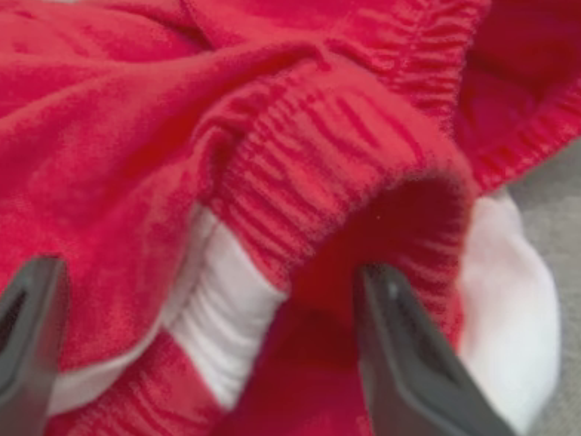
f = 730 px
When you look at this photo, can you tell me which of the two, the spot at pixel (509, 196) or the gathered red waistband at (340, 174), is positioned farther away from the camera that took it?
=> the spot at pixel (509, 196)
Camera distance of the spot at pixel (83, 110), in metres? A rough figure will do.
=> 0.11 metres.
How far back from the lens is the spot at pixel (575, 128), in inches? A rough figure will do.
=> 6 inches or so.
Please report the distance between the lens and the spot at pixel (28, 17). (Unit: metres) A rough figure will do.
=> It's roughly 0.17 metres from the lens.
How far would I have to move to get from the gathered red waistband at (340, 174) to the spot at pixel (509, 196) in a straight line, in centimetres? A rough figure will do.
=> About 9 centimetres.
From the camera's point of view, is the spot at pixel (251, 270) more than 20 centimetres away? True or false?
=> False.
